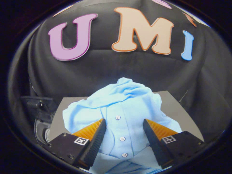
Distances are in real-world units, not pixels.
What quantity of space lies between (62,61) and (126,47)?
1.087 feet

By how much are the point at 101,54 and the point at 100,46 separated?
4.2 centimetres

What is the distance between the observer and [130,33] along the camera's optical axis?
0.261 meters

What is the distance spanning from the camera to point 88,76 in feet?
1.322

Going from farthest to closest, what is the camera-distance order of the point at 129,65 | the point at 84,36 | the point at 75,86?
the point at 75,86, the point at 129,65, the point at 84,36

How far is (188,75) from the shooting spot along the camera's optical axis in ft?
1.487

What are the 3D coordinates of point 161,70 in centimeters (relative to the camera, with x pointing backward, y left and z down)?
(-41.2, -27.0, -11.7)

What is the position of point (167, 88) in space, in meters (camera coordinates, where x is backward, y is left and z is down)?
(-0.522, -0.397, 0.012)

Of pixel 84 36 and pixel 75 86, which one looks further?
pixel 75 86

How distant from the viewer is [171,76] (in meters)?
0.447

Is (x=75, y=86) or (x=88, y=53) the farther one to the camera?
(x=75, y=86)

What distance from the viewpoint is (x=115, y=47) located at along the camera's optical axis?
0.309 m

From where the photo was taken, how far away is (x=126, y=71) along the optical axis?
1.320ft

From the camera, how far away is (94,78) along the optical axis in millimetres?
417

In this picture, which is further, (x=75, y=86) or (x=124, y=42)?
(x=75, y=86)

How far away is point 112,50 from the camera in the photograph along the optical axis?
31.8 cm

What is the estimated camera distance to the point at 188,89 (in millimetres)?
569

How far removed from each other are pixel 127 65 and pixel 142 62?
0.256 ft

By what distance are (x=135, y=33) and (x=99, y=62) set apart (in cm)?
22.7

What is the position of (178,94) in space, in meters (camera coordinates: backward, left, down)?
(-0.600, -0.614, 0.086)

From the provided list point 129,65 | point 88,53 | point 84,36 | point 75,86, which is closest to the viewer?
point 84,36

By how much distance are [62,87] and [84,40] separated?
343 millimetres

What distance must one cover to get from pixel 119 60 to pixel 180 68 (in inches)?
17.20
